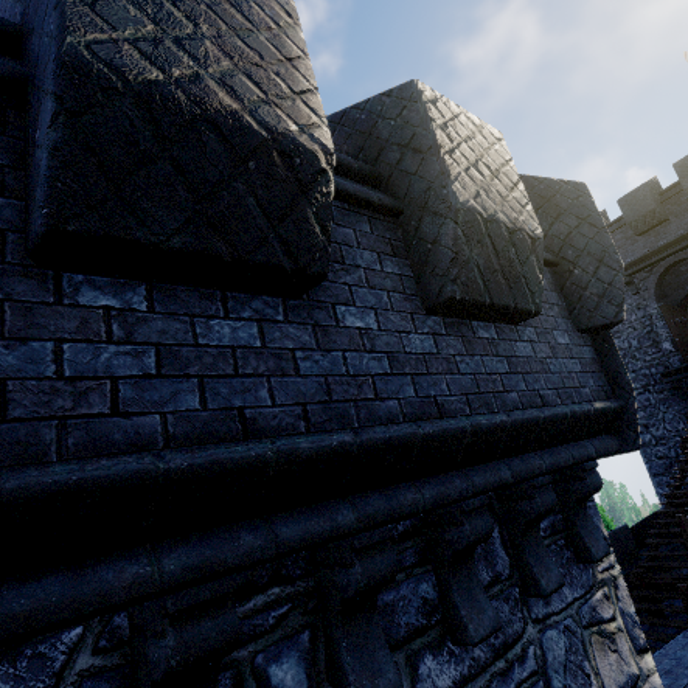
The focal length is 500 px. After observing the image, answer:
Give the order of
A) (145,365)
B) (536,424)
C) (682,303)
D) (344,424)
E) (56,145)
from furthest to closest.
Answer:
(682,303) > (536,424) > (344,424) > (145,365) > (56,145)

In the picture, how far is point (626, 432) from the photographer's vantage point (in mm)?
5399

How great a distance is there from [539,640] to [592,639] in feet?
2.75

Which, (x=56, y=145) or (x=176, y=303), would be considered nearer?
(x=56, y=145)

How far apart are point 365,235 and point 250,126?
4.46 feet

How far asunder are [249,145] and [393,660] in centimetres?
279

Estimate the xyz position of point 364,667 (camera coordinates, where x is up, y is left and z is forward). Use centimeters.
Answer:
(-167, -11, 268)

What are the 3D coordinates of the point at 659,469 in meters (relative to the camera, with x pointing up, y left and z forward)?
(-5.44, -13.80, 22.24)

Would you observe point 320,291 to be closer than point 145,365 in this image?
No

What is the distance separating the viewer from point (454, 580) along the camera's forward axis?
3389 millimetres

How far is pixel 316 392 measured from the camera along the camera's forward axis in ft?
8.73

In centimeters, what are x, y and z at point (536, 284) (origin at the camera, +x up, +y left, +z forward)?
(52, -166, 428)

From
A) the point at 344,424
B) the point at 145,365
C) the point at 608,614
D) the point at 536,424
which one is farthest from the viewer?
the point at 608,614

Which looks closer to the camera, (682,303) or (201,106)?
(201,106)

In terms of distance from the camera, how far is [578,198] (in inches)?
233

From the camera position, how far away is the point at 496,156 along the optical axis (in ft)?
14.1

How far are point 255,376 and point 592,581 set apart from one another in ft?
13.6

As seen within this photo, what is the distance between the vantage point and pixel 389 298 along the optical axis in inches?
134

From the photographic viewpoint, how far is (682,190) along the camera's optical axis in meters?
20.0

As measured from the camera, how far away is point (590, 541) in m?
4.69

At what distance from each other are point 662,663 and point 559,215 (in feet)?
25.0

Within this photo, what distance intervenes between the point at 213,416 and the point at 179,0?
193cm

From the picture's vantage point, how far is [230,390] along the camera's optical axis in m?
2.31
